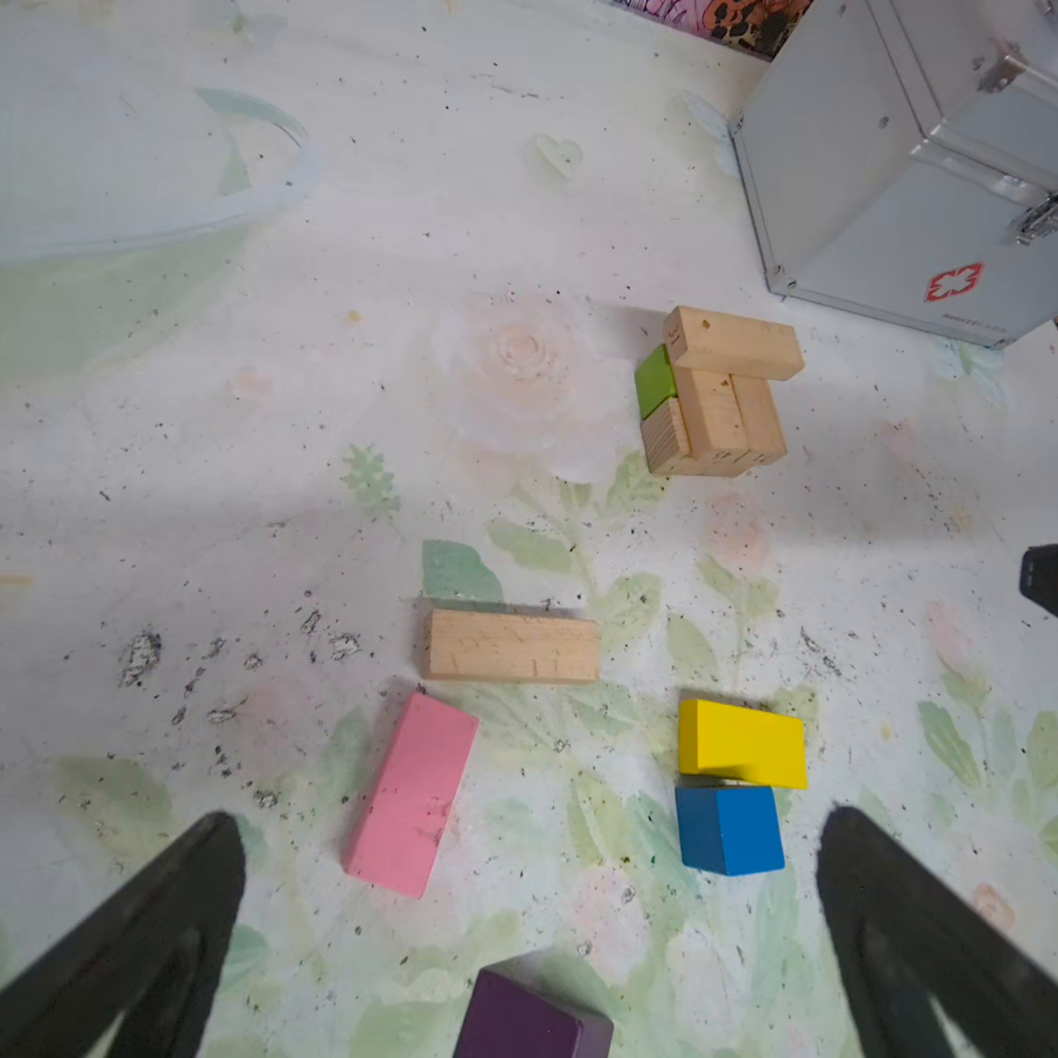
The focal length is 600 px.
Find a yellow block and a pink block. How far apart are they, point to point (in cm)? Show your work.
Yellow block: at (735, 743), depth ≈ 27.0 cm
Pink block: at (394, 850), depth ≈ 20.8 cm
Difference in the image plane ≈ 14.1 cm
Depth difference = 27.0 − 20.8 = 6.2 cm
Straight-line distance = √(difference in the image plane² + depth difference²) = √(14.1² + 6.2²) = 15.4 cm
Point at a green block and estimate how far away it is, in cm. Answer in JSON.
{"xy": [653, 376], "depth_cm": 33.0}
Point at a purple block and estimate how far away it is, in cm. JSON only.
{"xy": [517, 1023], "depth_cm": 20.2}
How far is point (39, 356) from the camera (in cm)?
23.5
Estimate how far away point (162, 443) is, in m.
0.240
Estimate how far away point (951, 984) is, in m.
0.069
